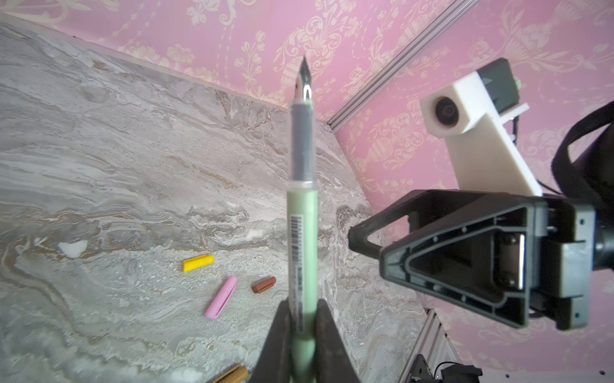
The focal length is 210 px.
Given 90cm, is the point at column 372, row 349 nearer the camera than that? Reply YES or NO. YES
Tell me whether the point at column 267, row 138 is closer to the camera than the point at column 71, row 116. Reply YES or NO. NO
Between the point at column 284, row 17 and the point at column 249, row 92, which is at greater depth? Looking at the point at column 284, row 17 and the point at column 249, row 92, the one further back is the point at column 249, row 92.
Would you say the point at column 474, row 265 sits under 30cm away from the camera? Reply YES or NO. YES
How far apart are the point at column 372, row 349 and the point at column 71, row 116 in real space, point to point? The Euclidean distance from the point at column 372, row 349 to the point at column 71, row 116 measures 62.8cm.
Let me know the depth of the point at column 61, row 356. From the viewpoint of this photo, the point at column 61, row 356 is 19.4cm away.
